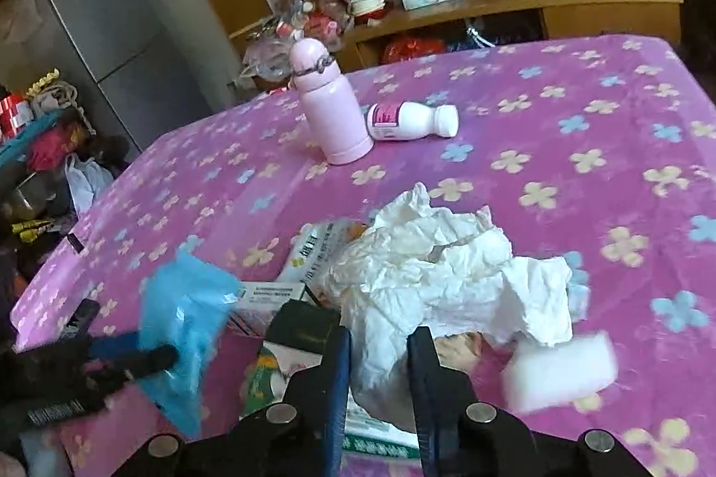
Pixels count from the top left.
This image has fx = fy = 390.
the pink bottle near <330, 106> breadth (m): 0.06
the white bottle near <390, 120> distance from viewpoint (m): 0.46
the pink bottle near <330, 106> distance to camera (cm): 45
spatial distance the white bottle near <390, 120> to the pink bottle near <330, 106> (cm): 8
